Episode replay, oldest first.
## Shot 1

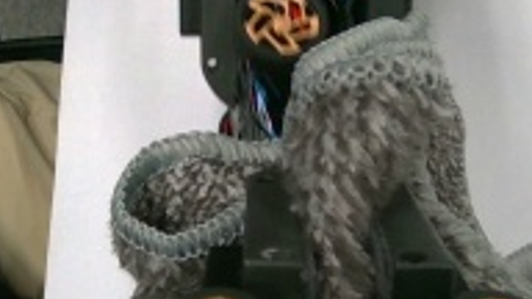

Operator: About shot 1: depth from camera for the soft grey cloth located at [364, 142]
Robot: 8.5 cm
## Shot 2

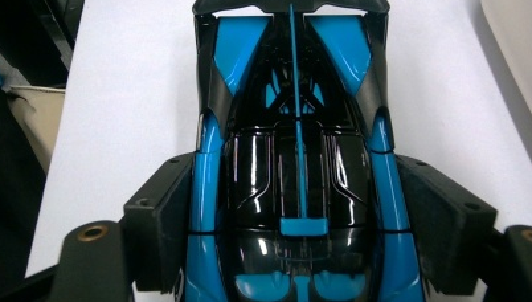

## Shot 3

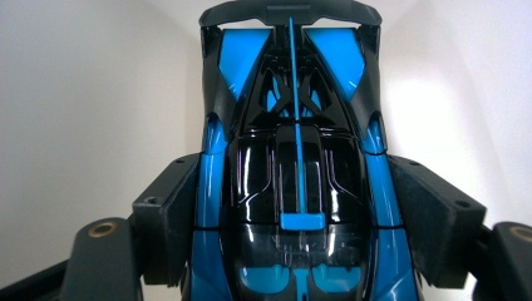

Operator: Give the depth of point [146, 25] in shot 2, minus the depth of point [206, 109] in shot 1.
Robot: -5.9 cm
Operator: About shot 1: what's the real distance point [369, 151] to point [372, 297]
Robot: 2.0 cm
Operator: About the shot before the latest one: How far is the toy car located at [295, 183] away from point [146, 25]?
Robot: 12.1 cm
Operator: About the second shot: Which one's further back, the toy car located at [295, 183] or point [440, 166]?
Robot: point [440, 166]
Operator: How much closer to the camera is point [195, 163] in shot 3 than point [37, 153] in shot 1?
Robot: 21.3 cm
